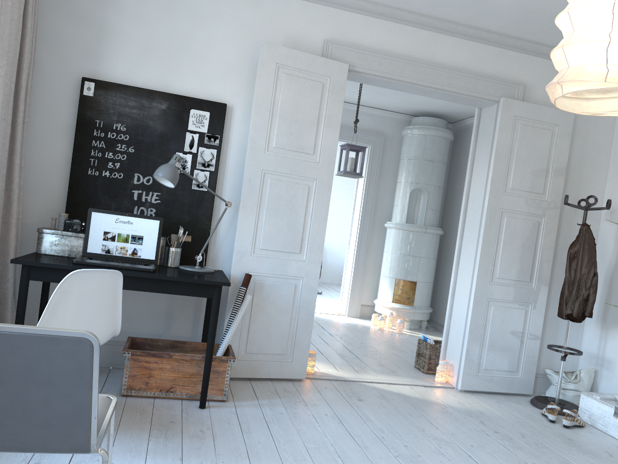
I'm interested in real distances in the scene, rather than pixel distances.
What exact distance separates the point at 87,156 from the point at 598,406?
393 centimetres

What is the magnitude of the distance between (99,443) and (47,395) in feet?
0.79

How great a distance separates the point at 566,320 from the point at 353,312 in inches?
124

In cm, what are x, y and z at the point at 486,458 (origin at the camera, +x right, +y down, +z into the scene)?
(99, 120, 298)

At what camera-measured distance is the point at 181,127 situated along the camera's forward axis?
367 cm

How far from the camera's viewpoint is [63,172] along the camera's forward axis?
356 centimetres

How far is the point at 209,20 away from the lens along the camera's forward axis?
372cm

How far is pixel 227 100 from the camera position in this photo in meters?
3.78

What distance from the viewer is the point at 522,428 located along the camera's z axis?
3575 millimetres

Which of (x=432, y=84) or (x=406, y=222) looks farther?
(x=406, y=222)

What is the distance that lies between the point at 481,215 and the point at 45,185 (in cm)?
323

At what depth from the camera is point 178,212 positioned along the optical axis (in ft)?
12.1

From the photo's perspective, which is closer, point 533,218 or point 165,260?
point 165,260

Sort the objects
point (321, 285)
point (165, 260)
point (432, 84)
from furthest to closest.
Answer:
1. point (321, 285)
2. point (432, 84)
3. point (165, 260)

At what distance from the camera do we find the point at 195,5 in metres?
3.69

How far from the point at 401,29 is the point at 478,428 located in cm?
289

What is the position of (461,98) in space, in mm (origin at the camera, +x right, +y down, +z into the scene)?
(1220, -1140, 4267)

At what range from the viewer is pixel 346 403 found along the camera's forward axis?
3.58m

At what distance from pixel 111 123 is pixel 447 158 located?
4.64 meters

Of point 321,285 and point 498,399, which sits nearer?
point 498,399

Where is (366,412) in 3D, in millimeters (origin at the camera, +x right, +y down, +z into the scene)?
(373, 1105, 3459)

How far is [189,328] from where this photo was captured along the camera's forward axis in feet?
12.5

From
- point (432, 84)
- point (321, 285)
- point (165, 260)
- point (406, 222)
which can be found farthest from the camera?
point (321, 285)
